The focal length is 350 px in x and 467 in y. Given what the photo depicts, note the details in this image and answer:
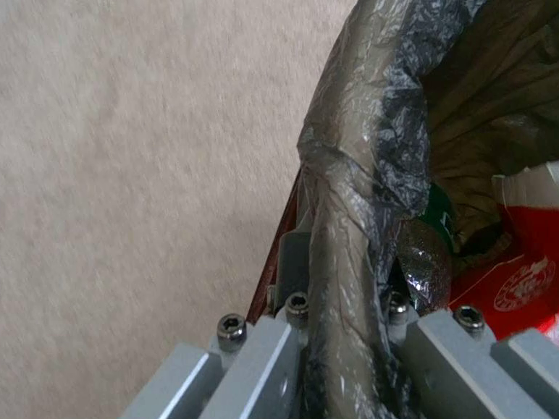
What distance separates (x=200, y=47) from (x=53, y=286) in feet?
0.93

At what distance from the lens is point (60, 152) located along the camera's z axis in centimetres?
42.5

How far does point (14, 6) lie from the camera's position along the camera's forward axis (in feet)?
1.54

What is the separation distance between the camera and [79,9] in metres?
0.48

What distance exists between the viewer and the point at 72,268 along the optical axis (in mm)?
395

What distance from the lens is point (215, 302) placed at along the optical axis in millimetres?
401

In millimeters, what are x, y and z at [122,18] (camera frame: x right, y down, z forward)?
(-214, -196, 484)

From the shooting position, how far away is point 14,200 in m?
0.41

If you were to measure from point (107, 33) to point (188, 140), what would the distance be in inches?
6.37

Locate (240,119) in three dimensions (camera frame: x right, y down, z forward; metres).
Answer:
(-0.051, -0.090, 0.466)

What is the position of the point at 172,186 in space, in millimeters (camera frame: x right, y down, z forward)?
(-128, -21, 431)

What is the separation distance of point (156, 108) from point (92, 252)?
15.1cm

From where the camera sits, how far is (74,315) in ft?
1.26

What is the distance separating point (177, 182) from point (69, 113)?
147 millimetres

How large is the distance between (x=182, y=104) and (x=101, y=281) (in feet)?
0.61

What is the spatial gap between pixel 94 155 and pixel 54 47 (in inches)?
5.16

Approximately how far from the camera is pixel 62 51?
1.506 ft

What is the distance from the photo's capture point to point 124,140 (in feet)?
1.44
